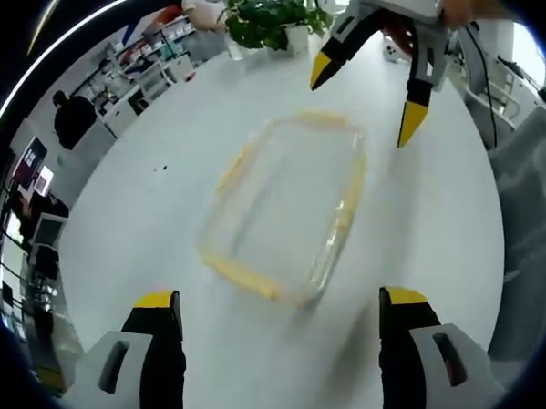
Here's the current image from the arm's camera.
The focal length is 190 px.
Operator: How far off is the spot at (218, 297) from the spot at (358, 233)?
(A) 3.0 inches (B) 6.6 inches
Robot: B
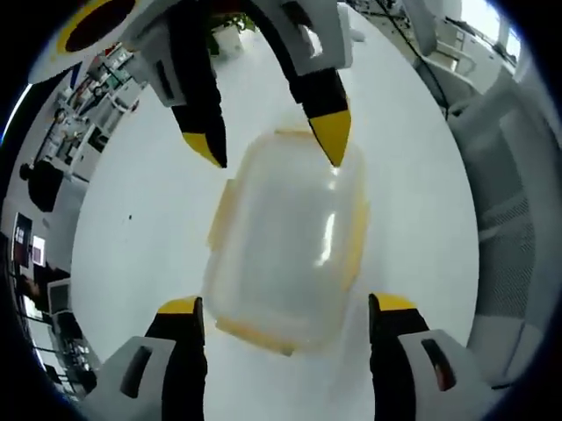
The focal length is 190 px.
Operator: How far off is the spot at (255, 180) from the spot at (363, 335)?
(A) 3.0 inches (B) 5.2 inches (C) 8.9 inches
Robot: C
